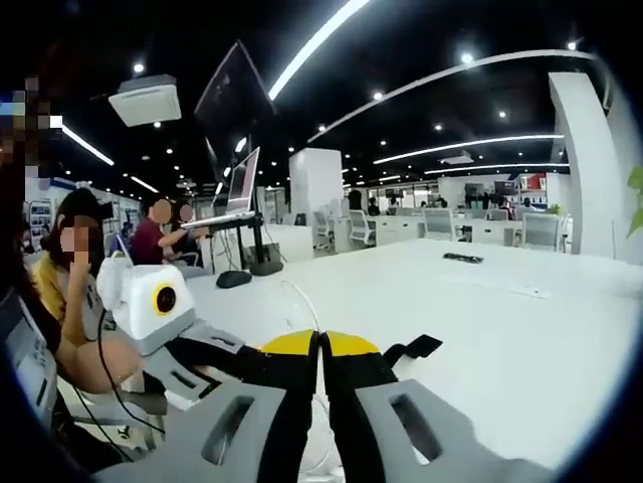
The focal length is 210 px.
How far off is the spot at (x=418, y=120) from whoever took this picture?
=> That's 137.3 in.
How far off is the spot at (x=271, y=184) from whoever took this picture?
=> That's 232.9 in.
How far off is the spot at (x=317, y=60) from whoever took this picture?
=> That's 80.7 in.
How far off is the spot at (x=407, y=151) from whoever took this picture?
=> That's 190.1 in.
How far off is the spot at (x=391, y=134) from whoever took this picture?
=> That's 170.2 in.
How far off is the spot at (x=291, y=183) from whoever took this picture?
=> That's 210.8 in.
